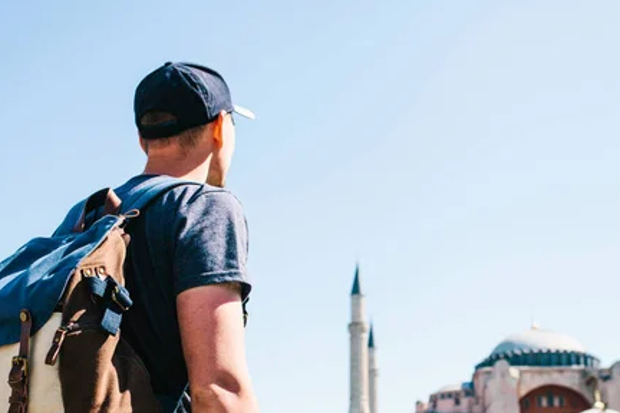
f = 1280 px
At what distance from the camera does the black baseball cap appear?
Estimated at 1.96 m.
The black baseball cap seen at x=182, y=98 and the backpack seen at x=56, y=369: distance?
Close to 0.45 m.
Tell me the distance from the viewpoint to the backpack.
It's about 1.92 m away.
